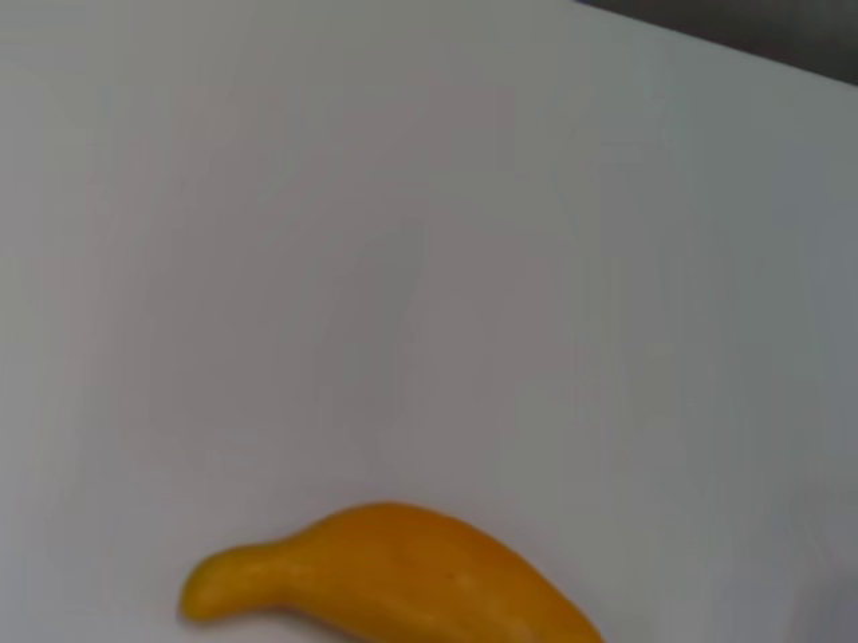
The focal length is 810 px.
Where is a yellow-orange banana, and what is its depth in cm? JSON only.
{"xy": [390, 578], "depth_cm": 20.2}
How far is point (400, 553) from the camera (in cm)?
20.6
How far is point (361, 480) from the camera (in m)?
0.24
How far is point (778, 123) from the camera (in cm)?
42.2
